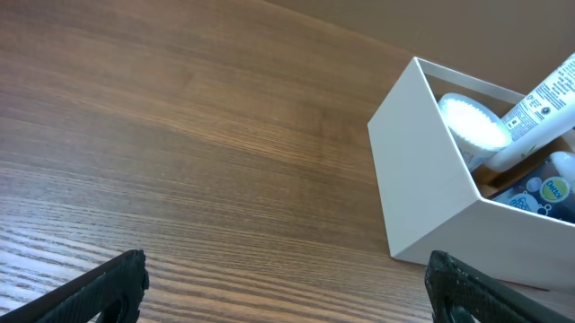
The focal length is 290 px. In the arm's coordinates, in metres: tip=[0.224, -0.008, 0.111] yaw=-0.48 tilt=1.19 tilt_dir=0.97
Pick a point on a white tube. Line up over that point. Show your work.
White tube: at (540, 119)
Going straight down, the gripper lands: below the picture
Gap right in the picture ≈ 0.281 m
Gap up in the picture ≈ 0.197 m
Picture right, in the arm's axes = (cos(yaw), sin(yaw)) = (cos(-0.48), sin(-0.48)) = (0.887, -0.462)
Picture up, in the arm's axes = (-sin(yaw), cos(yaw)) = (0.462, 0.887)
Move = gap right × picture right + gap up × picture up = 0.281 × (0.887, -0.462) + 0.197 × (0.462, 0.887) = (0.340, 0.045) m
Target = tip + move = (0.224, -0.008) + (0.340, 0.045) = (0.564, 0.037) m
Length of the move = √(0.340² + 0.045²) = 0.343 m
Lined up to begin with (within 0.02 m)? 0.343 ≥ 0.02, so no
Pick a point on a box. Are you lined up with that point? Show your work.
Box: at (514, 242)
Going straight down, the gripper lands: below the picture
Gap right in the picture ≈ 0.202 m
Gap up in the picture ≈ 0.065 m
Picture right, in the arm's axes = (cos(yaw), sin(yaw)) = (cos(-0.48), sin(-0.48)) = (0.887, -0.462)
Picture up, in the arm's axes = (-sin(yaw), cos(yaw)) = (0.462, 0.887)
Move = gap right × picture right + gap up × picture up = 0.202 × (0.887, -0.462) + 0.065 × (0.462, 0.887) = (0.209, -0.036) m
Target = tip + move = (0.224, -0.008) + (0.209, -0.036) = (0.433, -0.044) m
Length of the move = √(0.209² + (-0.036)²) = 0.212 m
Lined up (within 0.02 m)? 0.212 ≥ 0.02, so no
